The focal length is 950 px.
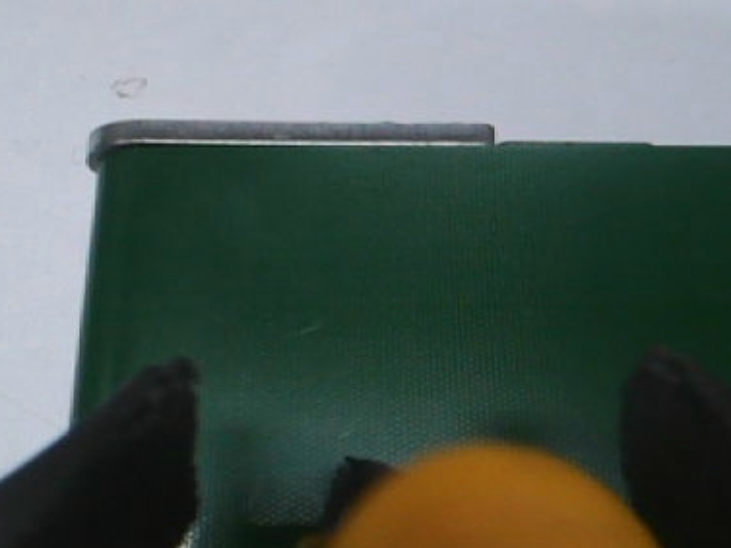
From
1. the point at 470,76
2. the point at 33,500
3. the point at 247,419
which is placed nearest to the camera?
the point at 33,500

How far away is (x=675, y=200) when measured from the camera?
18.3 centimetres

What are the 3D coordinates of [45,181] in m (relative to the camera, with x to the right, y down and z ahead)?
(-0.084, -0.025, 0.256)

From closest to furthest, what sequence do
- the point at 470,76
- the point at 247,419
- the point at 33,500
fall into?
the point at 33,500 → the point at 247,419 → the point at 470,76

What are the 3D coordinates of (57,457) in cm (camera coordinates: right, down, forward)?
(-3.0, 1.8, 9.7)

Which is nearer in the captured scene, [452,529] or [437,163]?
[452,529]

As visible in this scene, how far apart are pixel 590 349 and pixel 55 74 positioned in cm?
17.1

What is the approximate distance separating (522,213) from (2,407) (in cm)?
13.7

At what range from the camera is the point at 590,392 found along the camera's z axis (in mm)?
173

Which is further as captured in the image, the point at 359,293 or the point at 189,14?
the point at 189,14

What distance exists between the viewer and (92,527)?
9.4 cm

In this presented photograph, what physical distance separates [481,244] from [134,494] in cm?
9.4

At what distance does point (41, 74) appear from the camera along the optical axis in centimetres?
26.5

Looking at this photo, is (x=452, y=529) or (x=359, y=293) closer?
(x=452, y=529)

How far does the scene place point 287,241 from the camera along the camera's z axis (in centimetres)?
17.9

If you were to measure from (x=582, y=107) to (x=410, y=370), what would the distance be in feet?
0.417

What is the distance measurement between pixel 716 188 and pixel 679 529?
0.095 metres

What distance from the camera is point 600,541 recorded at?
0.333 ft

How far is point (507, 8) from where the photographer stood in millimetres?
277

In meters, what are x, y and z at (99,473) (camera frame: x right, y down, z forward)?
(-0.026, 0.019, 0.097)

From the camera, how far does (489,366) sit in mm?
174

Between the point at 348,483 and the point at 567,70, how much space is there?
15.4 centimetres

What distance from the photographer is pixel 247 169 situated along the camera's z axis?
0.601 ft
